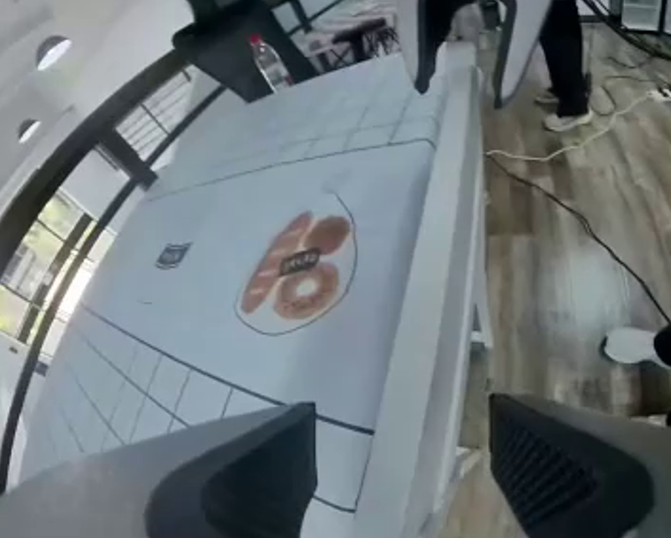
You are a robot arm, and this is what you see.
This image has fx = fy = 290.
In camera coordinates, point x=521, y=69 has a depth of fifteen centimetres.
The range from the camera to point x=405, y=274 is twenty-three centimetres.
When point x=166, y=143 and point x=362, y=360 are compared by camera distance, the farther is point x=166, y=143.
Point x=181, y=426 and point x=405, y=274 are twenty-six centimetres apart.
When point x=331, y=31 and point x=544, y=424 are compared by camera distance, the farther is point x=331, y=31.
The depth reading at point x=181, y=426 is twenty-five centimetres.
